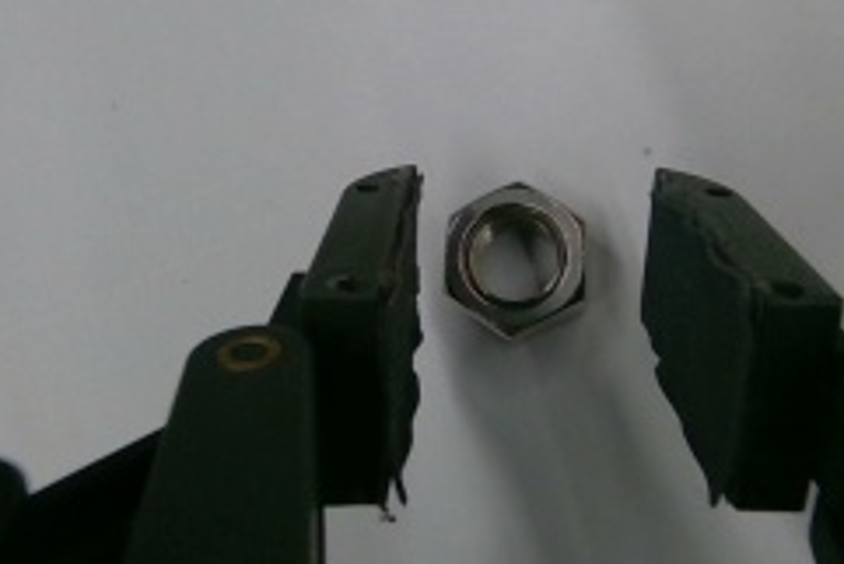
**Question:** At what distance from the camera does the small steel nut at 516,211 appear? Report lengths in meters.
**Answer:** around 0.116 m

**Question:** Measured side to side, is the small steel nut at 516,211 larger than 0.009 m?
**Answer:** yes

